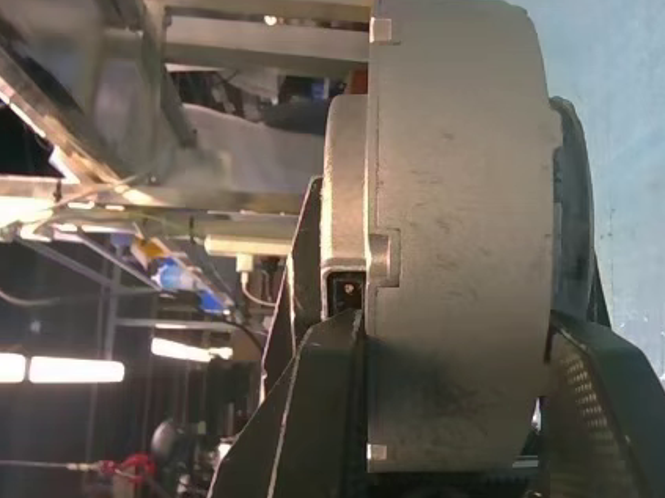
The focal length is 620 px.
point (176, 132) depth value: 98.9 cm.
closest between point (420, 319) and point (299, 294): Point (420, 319).
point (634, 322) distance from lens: 23.3 cm.
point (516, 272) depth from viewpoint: 8.1 cm.
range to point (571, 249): 9.6 cm.
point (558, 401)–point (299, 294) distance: 4.8 cm.
